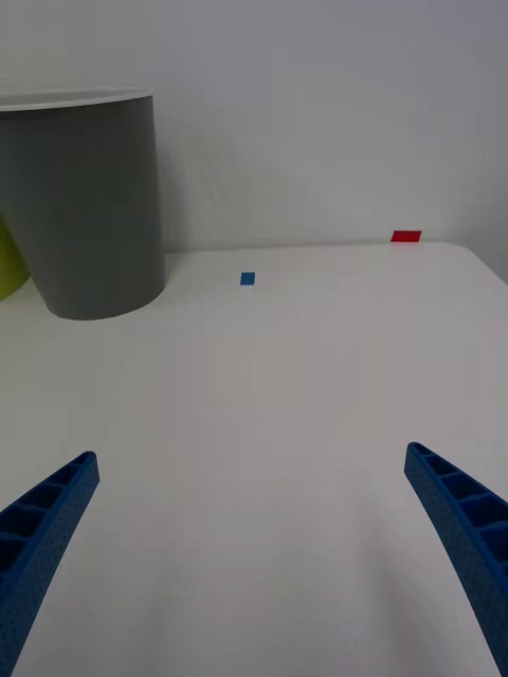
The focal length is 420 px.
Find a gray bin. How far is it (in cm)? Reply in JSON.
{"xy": [91, 212], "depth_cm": 41.9}
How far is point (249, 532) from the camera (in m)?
0.27
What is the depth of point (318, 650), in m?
0.21
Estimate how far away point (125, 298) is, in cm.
49.6
